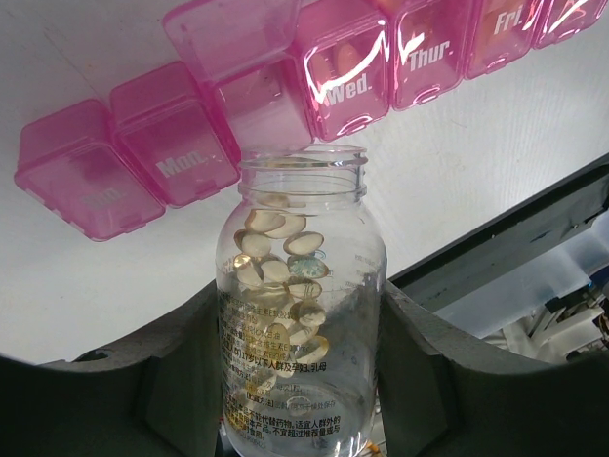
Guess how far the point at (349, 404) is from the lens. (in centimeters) 10.6 centimetres.
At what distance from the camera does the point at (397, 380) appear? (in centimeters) 9.8 centimetres.
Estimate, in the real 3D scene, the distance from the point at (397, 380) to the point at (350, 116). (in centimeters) 8.5 centimetres.
